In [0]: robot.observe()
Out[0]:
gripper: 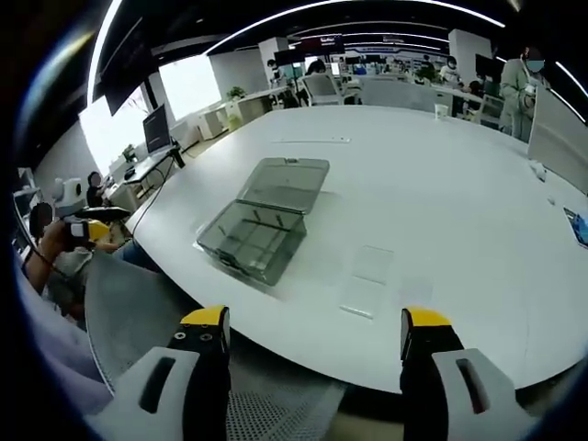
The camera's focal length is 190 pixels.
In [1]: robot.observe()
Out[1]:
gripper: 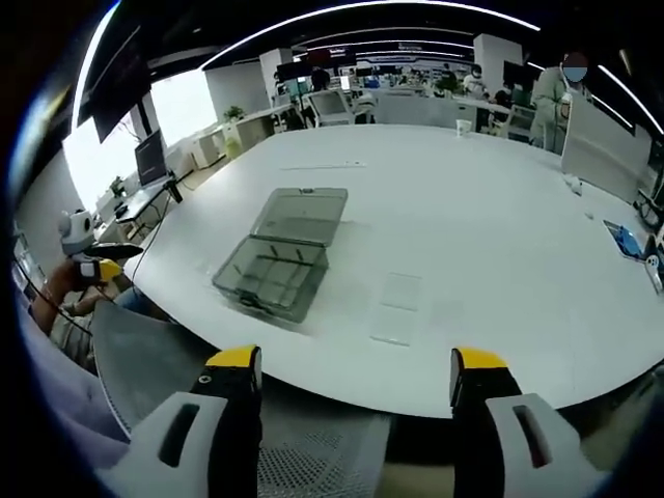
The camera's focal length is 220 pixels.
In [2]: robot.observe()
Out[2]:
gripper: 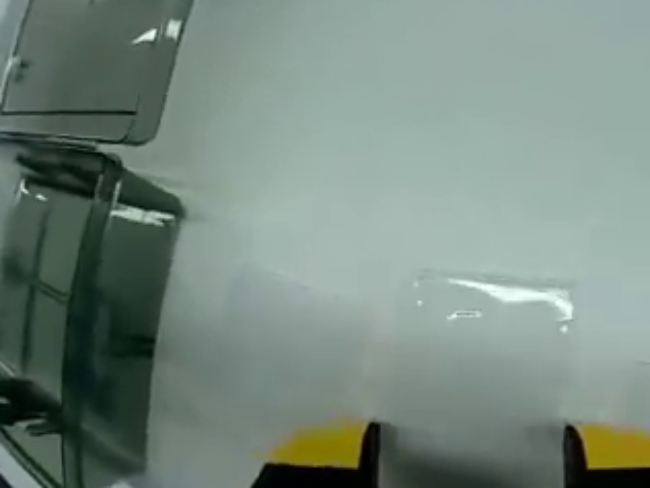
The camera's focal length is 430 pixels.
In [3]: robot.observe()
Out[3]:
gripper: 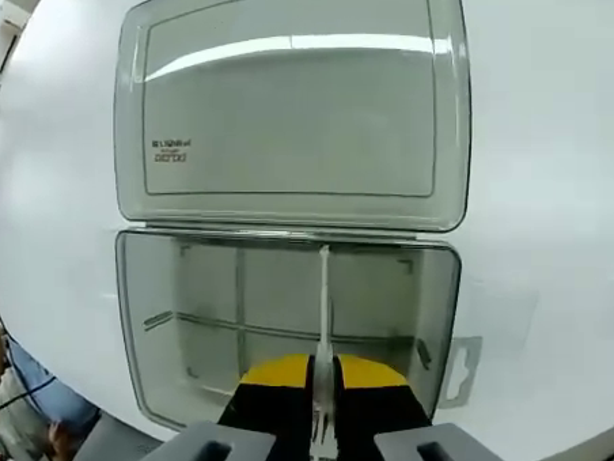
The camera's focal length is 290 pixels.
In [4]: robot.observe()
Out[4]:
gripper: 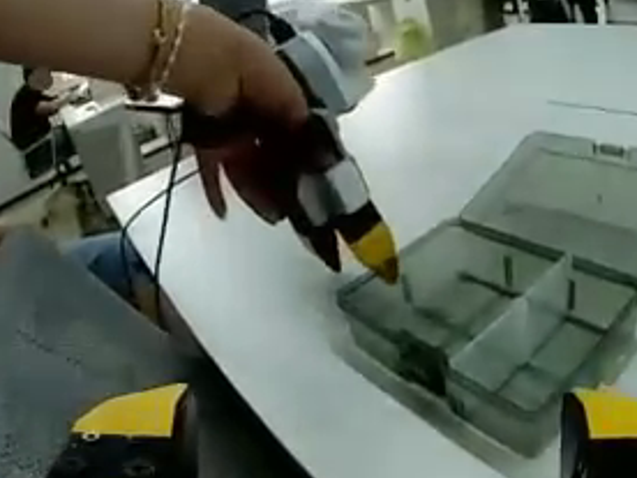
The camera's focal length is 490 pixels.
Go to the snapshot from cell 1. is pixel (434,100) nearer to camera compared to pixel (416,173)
No.
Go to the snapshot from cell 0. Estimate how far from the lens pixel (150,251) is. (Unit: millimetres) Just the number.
381
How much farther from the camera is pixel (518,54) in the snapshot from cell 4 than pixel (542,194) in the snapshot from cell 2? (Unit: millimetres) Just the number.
828
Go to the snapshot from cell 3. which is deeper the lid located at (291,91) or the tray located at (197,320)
tray
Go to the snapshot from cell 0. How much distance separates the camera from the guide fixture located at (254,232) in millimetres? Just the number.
355
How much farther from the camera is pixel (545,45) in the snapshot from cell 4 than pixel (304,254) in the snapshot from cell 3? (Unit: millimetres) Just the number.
813
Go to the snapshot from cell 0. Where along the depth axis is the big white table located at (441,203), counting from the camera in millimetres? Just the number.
323
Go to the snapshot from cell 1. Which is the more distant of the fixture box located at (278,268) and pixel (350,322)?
fixture box located at (278,268)
